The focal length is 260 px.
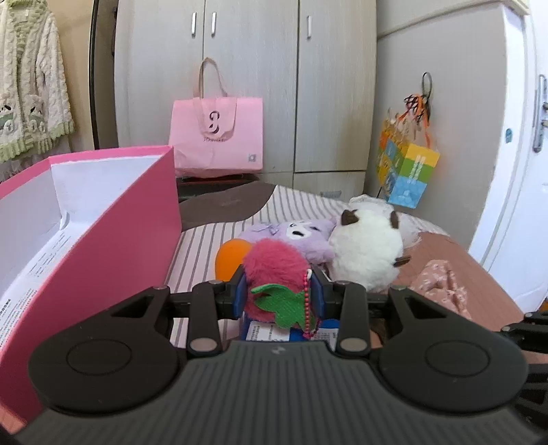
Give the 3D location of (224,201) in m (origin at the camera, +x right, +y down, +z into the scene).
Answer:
(-0.093, -0.018, 0.446)

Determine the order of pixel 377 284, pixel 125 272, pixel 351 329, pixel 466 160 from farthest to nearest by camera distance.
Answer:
pixel 466 160, pixel 377 284, pixel 125 272, pixel 351 329

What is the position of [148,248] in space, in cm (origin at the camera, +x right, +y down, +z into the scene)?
(-10.5, 3.0, 19.0)

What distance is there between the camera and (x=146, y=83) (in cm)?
76.0

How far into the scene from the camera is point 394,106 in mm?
862

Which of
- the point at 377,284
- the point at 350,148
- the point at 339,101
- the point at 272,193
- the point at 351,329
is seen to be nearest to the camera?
the point at 351,329

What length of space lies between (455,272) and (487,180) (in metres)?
0.378

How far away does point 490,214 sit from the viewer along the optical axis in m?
0.476

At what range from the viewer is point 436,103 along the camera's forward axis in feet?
2.007

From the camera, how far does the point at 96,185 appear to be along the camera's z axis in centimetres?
26.9

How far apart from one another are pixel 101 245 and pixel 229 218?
275mm

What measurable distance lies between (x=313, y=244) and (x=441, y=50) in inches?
29.96

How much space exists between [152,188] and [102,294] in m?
0.112

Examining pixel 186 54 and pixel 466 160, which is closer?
pixel 466 160

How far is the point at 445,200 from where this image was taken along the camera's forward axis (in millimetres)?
615

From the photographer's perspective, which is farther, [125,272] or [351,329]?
[125,272]

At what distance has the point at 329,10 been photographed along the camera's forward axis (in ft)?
2.484

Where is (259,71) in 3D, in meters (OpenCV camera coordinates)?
(-0.061, -0.510, 0.833)

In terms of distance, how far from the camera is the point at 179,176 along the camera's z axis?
82.4 centimetres

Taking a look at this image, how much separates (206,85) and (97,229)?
0.858 meters

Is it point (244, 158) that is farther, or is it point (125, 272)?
point (244, 158)

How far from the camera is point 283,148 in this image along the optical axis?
984 millimetres

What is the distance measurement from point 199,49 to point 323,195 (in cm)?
78.6
